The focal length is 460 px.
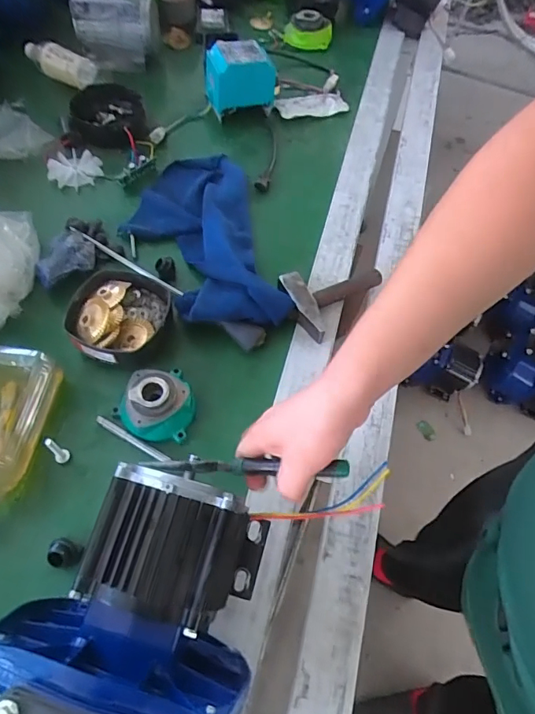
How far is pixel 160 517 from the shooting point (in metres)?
0.378

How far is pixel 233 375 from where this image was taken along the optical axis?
665 millimetres

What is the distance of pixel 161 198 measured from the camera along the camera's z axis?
2.694 ft

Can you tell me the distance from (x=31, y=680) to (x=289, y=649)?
1.022m

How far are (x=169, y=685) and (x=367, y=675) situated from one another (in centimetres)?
97.8

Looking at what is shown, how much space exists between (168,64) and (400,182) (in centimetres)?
69.8

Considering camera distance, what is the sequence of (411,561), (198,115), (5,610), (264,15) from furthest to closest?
(264,15), (411,561), (198,115), (5,610)

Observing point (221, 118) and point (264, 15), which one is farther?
point (264, 15)

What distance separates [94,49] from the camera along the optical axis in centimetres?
107.5

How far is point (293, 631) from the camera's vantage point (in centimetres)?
119.1

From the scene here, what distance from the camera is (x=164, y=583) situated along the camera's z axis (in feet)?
1.208

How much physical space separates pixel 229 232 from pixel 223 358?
0.225 metres

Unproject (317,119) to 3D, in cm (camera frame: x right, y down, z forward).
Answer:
(10.8, -51.5, 100.7)

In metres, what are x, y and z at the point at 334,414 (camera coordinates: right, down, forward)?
(0.055, 0.047, 0.379)

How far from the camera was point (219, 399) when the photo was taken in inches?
25.65

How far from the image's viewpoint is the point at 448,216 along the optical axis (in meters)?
0.356

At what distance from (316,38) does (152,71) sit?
0.419 m

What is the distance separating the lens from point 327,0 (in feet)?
4.187

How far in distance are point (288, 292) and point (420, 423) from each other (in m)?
0.920

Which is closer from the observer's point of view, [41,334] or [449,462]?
[41,334]

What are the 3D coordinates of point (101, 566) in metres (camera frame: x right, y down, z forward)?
(-0.135, 0.171, 0.378)

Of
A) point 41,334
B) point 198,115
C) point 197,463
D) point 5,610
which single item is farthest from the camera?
point 198,115

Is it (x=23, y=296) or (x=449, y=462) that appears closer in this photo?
(x=23, y=296)
